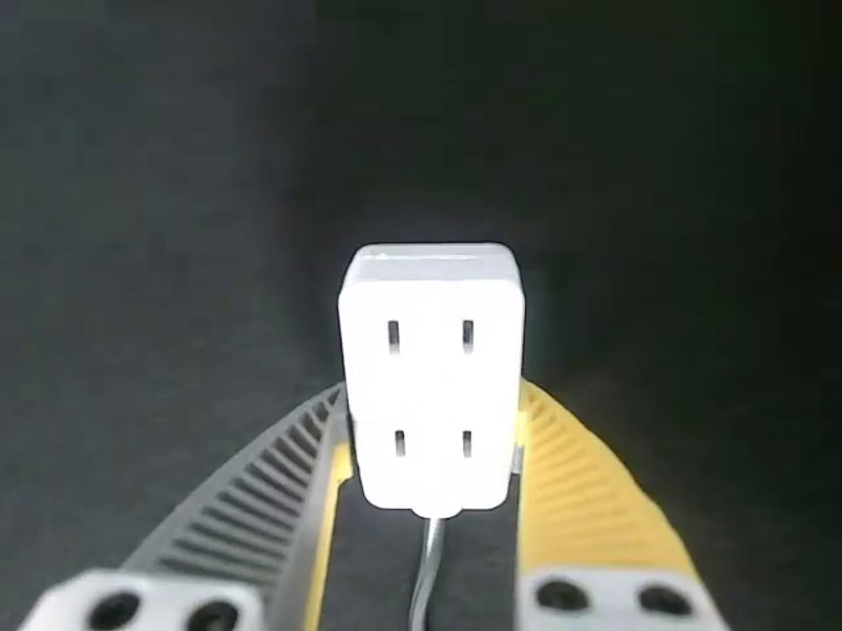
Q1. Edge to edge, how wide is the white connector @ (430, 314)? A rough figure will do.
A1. about 33 mm

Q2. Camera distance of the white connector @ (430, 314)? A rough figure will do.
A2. about 108 mm

